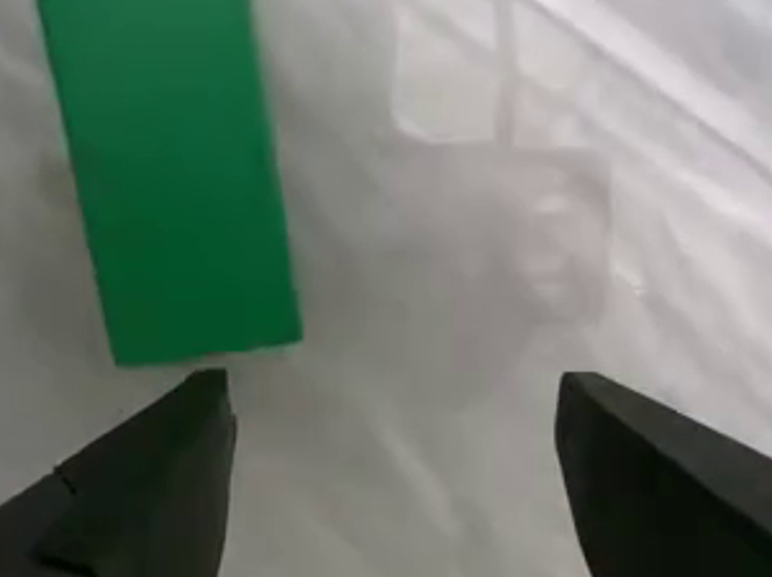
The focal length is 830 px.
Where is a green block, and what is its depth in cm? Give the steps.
Position in the image: (147, 16)
Opposite edges: (76, 170), (271, 137)
Size in pixels = sqrt((271 - 76)^2 + (170 - 137)^2) = 198 px
Actual size: about 2.9 cm
Depth = focal length * actual size / size in pixels = 830 * 2.9 / 198 = 12.2 cm
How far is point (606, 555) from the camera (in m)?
0.088
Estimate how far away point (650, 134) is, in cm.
14.7
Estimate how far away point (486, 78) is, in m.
0.143
